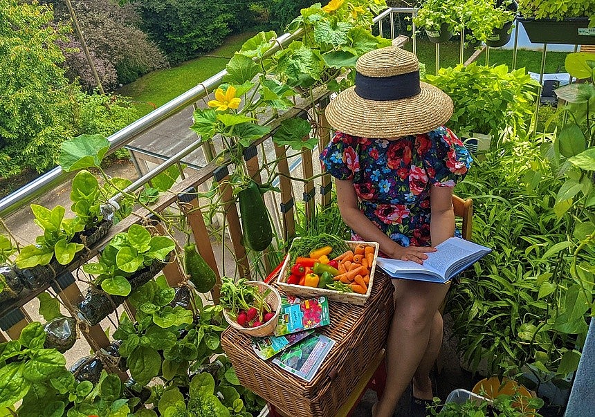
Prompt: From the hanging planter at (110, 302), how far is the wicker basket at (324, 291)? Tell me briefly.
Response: 0.58 m

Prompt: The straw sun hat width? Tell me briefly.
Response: Roughly 0.34 m.

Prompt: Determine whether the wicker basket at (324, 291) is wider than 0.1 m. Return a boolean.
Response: True

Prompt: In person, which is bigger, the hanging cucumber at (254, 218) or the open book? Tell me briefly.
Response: The open book is physically larger.

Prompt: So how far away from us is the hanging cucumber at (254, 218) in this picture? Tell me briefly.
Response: Approximately 1.86 m.

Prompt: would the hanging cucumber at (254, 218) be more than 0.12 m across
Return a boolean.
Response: False

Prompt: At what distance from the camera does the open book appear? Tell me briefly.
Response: It's 1.76 m away.

